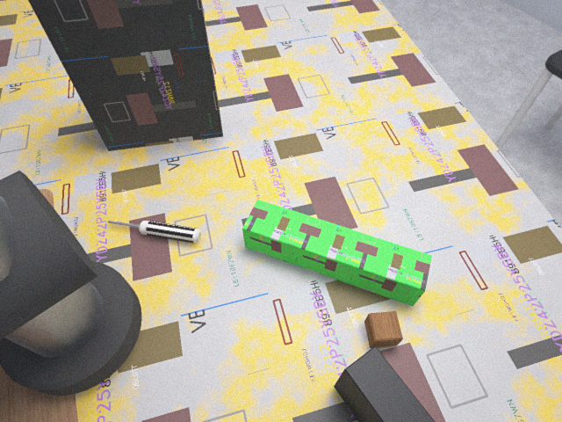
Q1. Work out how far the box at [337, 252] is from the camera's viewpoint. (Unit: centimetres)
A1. It's about 37.9 centimeters away.

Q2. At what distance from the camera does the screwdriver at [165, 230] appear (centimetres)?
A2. Depth: 42.3 centimeters.

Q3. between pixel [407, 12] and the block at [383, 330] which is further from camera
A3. Pixel [407, 12] is deeper.

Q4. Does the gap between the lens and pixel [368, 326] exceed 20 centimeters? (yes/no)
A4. yes

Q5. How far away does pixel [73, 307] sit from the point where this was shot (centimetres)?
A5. Somewhere near 30.1 centimeters.

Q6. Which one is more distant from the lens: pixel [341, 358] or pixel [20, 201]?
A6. Looks like pixel [341, 358].

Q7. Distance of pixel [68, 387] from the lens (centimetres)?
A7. Approximately 32.3 centimeters.

